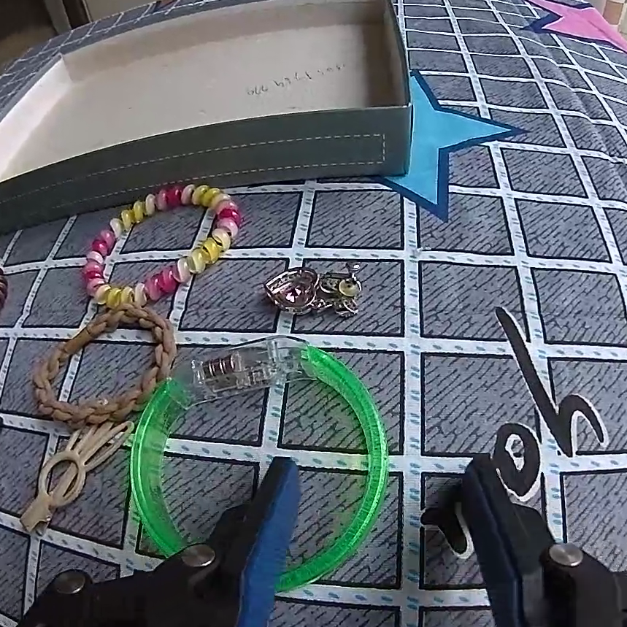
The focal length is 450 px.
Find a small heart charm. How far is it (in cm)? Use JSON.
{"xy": [312, 291], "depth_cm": 15.4}
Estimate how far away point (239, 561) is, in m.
0.077
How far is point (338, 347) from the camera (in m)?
0.147
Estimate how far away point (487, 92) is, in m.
0.227
